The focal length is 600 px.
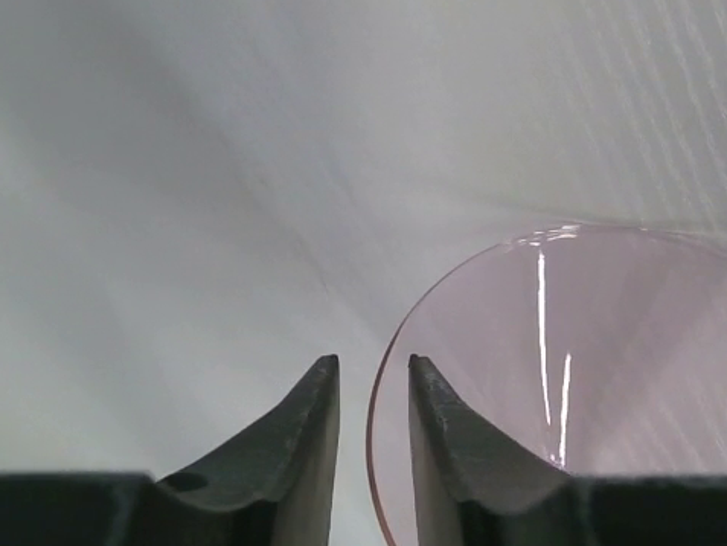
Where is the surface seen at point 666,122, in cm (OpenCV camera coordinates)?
(7.4, -3.7, 14.4)

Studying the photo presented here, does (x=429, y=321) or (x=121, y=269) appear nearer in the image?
(x=429, y=321)

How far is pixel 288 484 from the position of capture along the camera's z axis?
0.231ft

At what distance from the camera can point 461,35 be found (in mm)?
149

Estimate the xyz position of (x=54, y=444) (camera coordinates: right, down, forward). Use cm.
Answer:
(-17.1, 9.5, 32.9)

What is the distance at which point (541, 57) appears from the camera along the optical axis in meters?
0.146

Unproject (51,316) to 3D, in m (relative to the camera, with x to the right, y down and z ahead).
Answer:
(-0.138, 0.019, 0.265)

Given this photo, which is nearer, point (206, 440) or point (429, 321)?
point (429, 321)

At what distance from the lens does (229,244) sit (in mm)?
210

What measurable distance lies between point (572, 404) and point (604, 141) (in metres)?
0.094

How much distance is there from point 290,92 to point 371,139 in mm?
27

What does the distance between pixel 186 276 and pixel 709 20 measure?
18.1 cm

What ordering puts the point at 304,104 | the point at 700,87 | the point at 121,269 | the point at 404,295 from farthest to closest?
the point at 121,269
the point at 404,295
the point at 304,104
the point at 700,87

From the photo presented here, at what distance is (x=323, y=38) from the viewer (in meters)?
0.161

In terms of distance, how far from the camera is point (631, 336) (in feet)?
0.586

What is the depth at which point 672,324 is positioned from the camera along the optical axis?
0.172 m

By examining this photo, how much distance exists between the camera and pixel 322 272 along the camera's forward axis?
20.3 cm

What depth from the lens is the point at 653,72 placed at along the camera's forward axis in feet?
0.458

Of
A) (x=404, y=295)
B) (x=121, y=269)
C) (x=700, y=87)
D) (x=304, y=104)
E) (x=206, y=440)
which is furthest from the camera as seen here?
(x=206, y=440)

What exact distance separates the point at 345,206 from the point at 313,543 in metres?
0.118

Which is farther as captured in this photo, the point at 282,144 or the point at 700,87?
the point at 282,144

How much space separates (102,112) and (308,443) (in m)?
0.153

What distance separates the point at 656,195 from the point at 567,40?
0.047 metres
